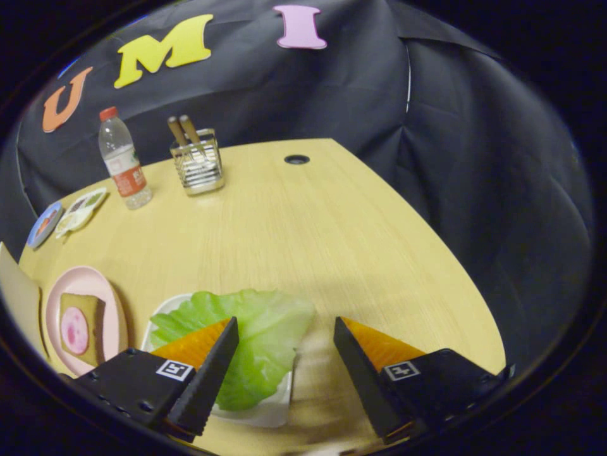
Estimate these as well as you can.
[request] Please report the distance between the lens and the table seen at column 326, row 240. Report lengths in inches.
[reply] The camera is 10.0 in from the table seen at column 326, row 240.
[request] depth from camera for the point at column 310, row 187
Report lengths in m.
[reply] The point at column 310, row 187 sits about 0.352 m away.
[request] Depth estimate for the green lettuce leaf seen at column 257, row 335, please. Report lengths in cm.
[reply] Its depth is about 14.0 cm.
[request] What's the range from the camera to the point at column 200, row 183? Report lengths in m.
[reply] 0.313 m or so.
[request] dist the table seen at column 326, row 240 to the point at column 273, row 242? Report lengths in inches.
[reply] About 2.6 in, straight-line.
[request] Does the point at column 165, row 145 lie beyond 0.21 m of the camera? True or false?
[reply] True
